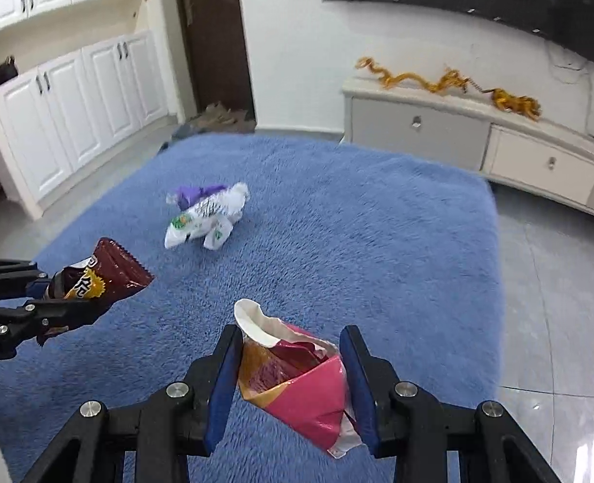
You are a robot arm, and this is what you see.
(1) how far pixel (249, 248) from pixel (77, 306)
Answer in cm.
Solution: Just about 18.2 centimeters.
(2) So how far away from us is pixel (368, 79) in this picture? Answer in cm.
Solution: Maybe 122.9 centimeters.
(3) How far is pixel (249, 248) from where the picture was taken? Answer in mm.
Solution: About 298 millimeters from the camera.
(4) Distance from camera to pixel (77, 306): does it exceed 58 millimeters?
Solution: yep
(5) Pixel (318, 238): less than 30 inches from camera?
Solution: yep
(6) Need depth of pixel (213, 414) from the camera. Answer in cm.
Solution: Close to 6.5 centimeters.
